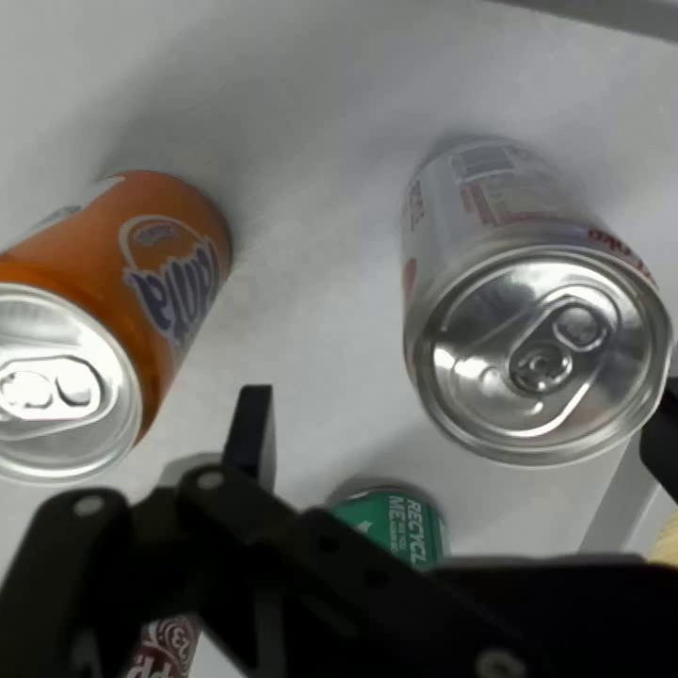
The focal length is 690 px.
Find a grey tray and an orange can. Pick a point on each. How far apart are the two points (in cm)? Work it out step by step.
Grey tray: pixel (325, 123), depth ≈ 22.9 cm
Orange can: pixel (85, 311), depth ≈ 15.0 cm
Gap across the image ≈ 8.3 cm
Depth gap = 22.9 - 15.0 = 7.9 cm
Straight-line distance = sqrt(gap across the image^2 + depth gap^2) = sqrt(8.3^2 + 7.9^2) = 11.5 cm
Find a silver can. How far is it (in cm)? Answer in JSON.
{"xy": [540, 363], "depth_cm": 14.6}
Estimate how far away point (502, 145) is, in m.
0.218
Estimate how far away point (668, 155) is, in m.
0.227
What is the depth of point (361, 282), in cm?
25.3
